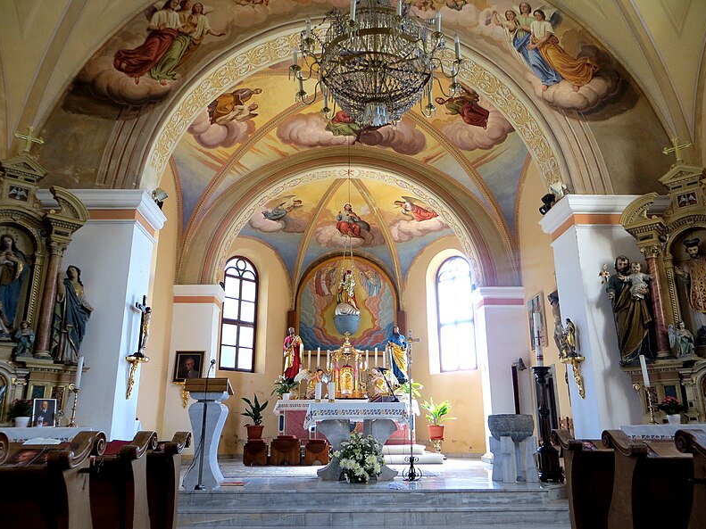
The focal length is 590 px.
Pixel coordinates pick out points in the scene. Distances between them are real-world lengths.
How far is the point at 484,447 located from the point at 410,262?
5136mm

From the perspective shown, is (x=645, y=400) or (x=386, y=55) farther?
(x=645, y=400)

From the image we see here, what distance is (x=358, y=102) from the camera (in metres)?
6.07

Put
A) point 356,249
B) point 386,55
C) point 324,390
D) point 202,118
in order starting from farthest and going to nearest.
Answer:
point 356,249, point 324,390, point 202,118, point 386,55

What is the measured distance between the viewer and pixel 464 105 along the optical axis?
10.6 m

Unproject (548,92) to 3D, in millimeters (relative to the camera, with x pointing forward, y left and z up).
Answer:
(8306, -2760, 2433)

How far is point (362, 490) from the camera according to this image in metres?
6.50

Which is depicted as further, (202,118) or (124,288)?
(202,118)

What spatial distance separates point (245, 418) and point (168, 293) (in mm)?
3725

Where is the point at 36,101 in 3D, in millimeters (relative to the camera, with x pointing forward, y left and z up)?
(7634, 4104, 2116)

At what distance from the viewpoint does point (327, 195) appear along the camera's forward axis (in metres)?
14.6

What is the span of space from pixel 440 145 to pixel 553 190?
161 inches

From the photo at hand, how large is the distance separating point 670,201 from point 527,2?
3224 mm

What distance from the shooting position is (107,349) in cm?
718

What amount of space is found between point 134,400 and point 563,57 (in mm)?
7342

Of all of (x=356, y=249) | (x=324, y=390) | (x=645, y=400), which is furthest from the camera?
(x=356, y=249)

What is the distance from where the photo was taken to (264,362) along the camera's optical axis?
14.5m

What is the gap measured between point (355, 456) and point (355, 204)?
8664mm

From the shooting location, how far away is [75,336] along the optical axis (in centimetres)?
693

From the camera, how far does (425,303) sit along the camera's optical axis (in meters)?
15.3

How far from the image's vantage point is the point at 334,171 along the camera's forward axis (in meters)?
13.0

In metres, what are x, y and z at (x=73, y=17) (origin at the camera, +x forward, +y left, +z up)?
(7.43, 3.52, 3.12)
